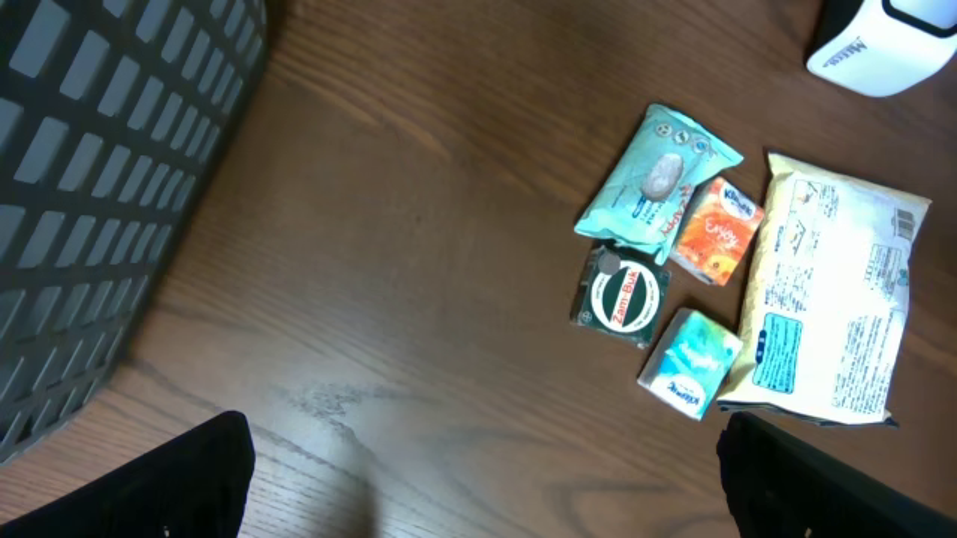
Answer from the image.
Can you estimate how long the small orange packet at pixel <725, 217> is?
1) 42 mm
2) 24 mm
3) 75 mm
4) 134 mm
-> 3) 75 mm
